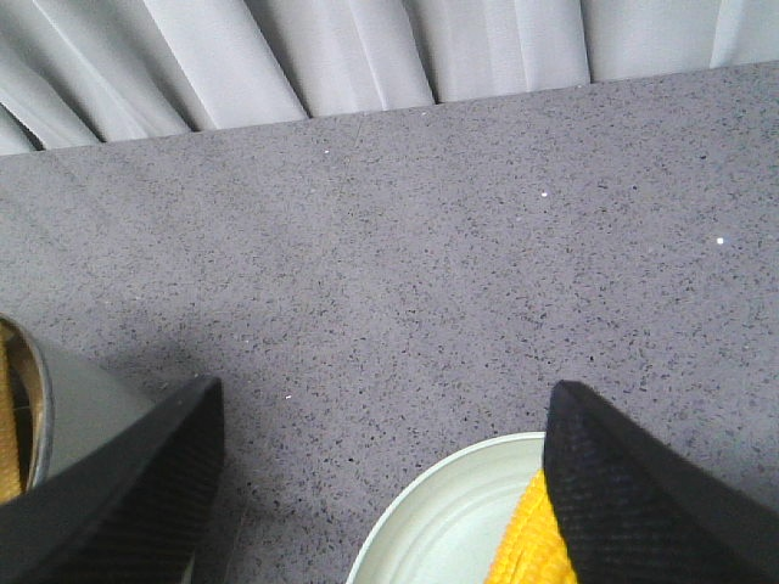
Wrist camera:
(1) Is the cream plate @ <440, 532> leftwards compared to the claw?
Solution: No.
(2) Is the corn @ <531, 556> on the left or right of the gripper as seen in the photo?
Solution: right
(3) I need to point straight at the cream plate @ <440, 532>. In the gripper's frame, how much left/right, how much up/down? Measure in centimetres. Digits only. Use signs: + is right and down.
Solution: [3, 16]
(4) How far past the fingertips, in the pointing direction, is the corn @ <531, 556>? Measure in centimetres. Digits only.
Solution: 9
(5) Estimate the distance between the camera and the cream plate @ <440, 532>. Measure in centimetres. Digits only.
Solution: 31
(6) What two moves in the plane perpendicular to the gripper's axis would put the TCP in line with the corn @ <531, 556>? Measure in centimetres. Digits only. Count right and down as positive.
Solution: [6, 13]
